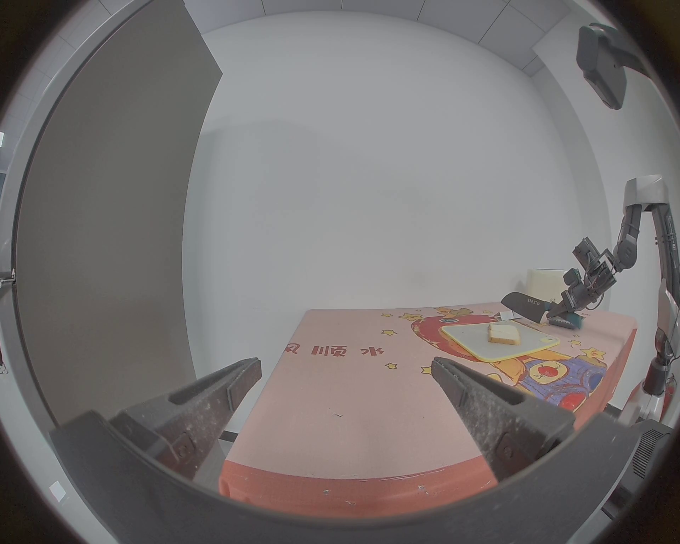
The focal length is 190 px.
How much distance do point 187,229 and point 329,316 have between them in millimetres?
684

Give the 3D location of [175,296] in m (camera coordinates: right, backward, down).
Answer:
(-0.465, -0.413, 0.071)

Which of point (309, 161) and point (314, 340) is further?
point (309, 161)

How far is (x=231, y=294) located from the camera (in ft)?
2.126

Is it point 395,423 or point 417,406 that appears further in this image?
point 417,406

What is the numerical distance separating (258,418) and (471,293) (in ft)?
2.798

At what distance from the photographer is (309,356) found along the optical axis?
0.318 metres

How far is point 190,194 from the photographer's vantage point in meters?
0.625

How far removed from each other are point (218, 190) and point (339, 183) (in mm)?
489

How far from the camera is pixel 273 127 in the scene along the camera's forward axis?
0.635 meters

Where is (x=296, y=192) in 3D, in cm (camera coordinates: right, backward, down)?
(-16.3, -65.3, -29.4)

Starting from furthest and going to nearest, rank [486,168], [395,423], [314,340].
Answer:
[486,168], [314,340], [395,423]

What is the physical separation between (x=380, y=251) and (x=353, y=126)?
1.783ft

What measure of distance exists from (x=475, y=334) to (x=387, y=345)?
0.760ft

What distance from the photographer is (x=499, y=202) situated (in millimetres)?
696

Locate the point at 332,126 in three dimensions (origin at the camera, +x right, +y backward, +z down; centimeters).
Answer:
(-3.0, -64.9, -59.8)

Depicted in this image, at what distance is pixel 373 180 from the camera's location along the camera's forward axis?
26.20 inches

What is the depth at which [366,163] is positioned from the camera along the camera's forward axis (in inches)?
26.05

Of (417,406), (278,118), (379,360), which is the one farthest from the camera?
(278,118)

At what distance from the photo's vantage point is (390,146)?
66.3cm

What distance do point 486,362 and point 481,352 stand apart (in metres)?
0.035

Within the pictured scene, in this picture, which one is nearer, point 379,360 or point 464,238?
point 379,360

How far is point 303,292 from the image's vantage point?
0.662 m
